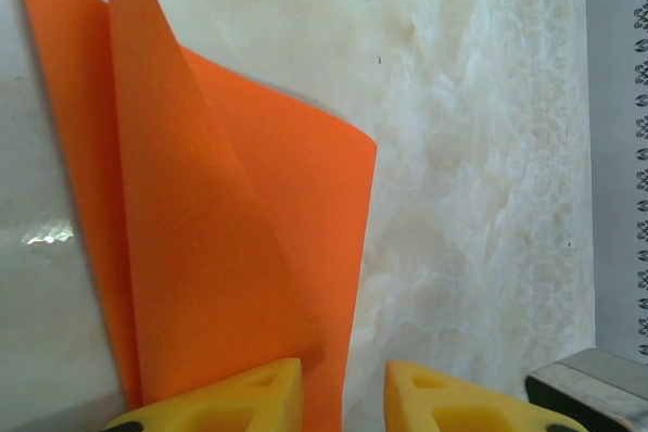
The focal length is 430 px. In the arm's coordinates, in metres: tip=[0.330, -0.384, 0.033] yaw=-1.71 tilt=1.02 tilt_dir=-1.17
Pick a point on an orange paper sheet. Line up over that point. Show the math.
Orange paper sheet: pixel (223, 190)
Going straight down, the gripper lands at: (300, 368)
Offset right in the image ≈ -0.023 m
Offset up in the image ≈ 0.041 m
Image right, in the arm's axes = (cos(yaw), sin(yaw)) = (cos(-1.71), sin(-1.71)) = (-0.139, -0.990)
Image up, in the arm's axes = (-sin(yaw), cos(yaw)) = (0.990, -0.139)
Move = offset right · image right + offset up · image up = -0.023 · (-0.139, -0.990) + 0.041 · (0.990, -0.139) = (0.044, 0.017) m
Goal = tip + move = (0.330, -0.384) + (0.044, 0.017) = (0.374, -0.367) m
Length of the move = √(0.044² + 0.017²) = 0.047 m
Lined up to begin with (within 0.02 m)? 0.047 ≥ 0.02, so no
